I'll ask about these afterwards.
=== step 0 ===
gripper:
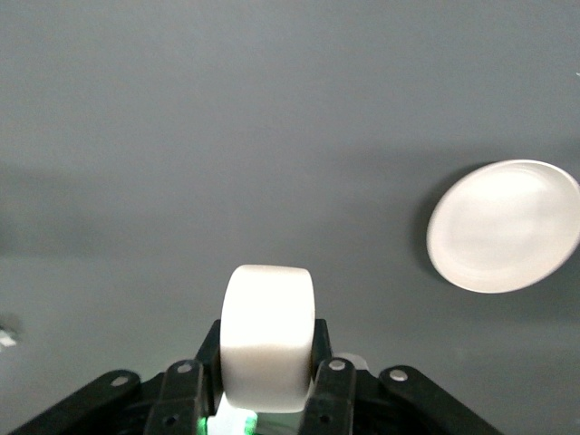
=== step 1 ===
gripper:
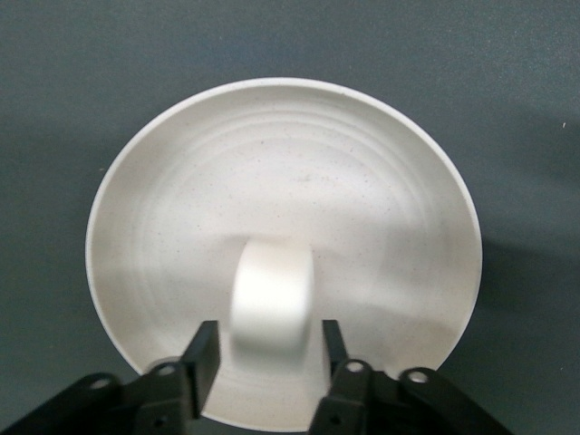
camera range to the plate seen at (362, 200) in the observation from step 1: 7.1 inches
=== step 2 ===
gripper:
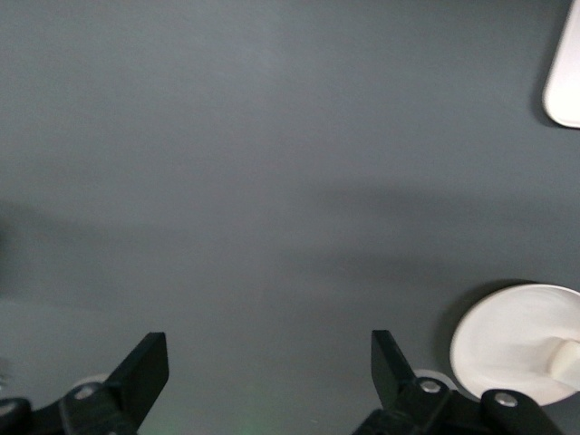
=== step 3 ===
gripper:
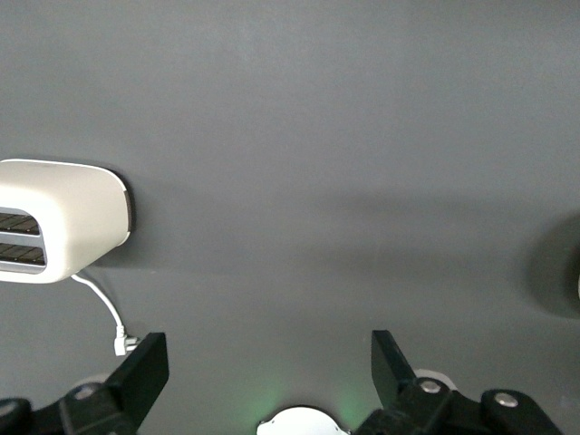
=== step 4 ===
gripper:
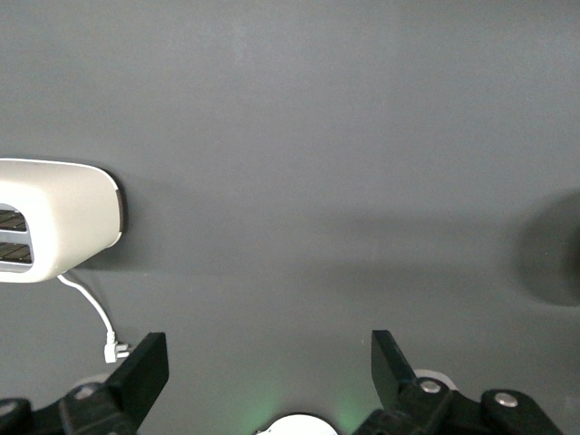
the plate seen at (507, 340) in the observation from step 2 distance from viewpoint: 19.0 inches
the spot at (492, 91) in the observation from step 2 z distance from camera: 15.4 inches
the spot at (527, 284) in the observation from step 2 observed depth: 17.5 inches
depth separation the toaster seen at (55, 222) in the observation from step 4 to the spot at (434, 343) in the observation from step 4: 7.1 inches
